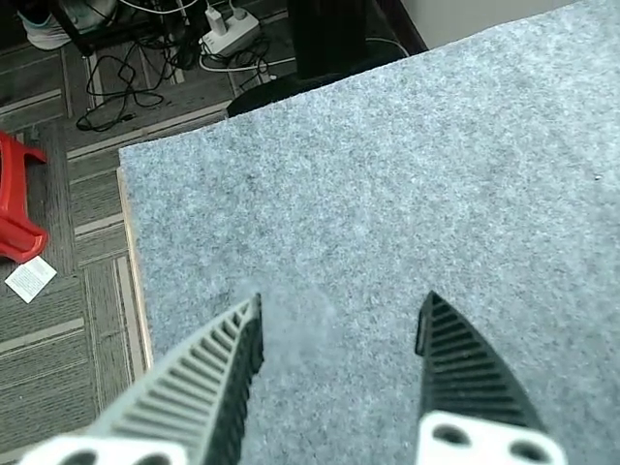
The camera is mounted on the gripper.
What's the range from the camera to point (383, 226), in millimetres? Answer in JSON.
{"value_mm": 228}
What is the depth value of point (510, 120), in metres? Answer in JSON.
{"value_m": 0.235}
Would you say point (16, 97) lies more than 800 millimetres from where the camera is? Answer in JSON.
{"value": true}
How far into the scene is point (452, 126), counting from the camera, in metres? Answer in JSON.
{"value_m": 0.238}
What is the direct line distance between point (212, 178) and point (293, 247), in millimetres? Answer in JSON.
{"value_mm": 62}
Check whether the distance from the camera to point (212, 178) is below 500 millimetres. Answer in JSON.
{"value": true}
